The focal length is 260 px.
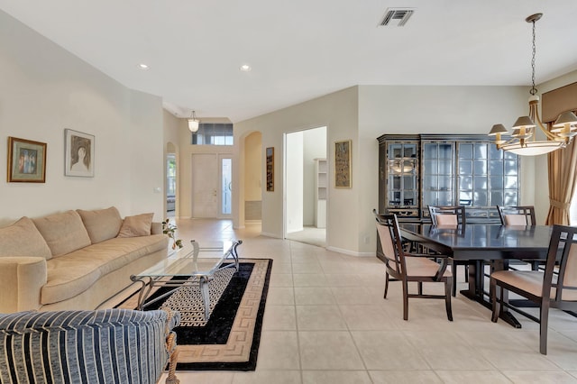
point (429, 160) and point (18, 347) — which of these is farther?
point (429, 160)

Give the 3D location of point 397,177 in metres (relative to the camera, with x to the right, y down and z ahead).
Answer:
(1.83, -0.25, 4.44)

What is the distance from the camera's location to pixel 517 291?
7.45ft

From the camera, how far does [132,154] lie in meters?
4.88

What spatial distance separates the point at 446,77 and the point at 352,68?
166 centimetres

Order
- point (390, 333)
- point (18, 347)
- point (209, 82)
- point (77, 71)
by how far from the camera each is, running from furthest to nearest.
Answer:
point (209, 82), point (77, 71), point (390, 333), point (18, 347)

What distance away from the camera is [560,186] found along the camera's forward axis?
13.8ft

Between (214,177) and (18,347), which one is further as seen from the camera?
(214,177)

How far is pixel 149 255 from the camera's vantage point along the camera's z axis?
3.61 meters

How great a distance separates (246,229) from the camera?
7.61 metres

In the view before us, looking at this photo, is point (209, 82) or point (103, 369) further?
point (209, 82)

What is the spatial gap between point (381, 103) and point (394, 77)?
0.48m

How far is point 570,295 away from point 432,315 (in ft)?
3.43

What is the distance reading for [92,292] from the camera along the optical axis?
100.0 inches

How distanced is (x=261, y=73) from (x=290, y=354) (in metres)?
3.85

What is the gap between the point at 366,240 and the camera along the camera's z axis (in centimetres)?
477

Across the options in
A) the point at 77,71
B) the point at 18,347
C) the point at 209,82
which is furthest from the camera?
the point at 209,82

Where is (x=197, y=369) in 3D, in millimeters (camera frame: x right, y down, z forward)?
(-631, 1234, 1837)

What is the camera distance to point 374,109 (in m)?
4.71

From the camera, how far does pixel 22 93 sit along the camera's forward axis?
2947mm

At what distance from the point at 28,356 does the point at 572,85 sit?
6.37m

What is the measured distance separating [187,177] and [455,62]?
8.33 metres

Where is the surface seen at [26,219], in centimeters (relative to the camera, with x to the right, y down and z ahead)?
(-273, 29, 275)
